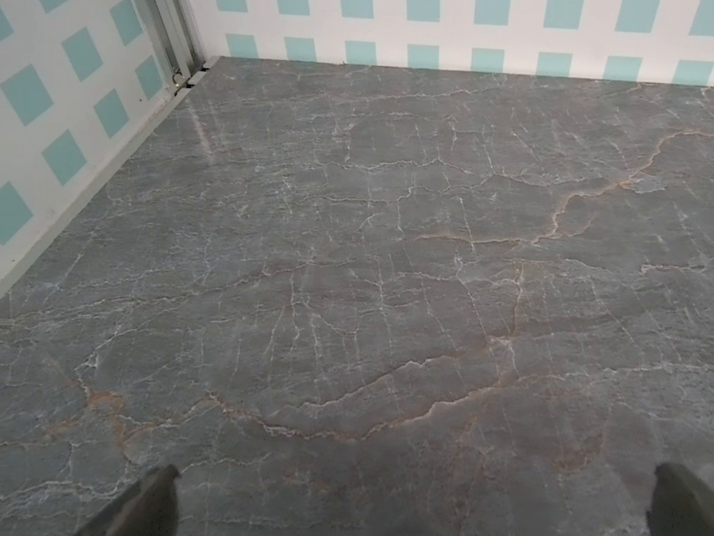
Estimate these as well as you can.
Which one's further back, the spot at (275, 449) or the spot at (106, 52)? the spot at (106, 52)
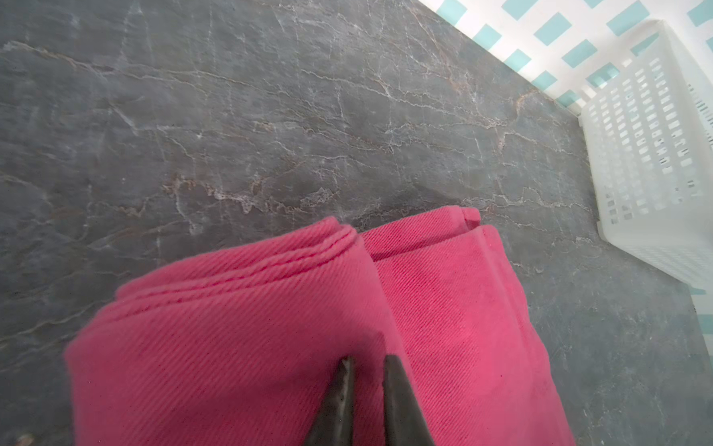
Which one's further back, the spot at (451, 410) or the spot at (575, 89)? the spot at (575, 89)
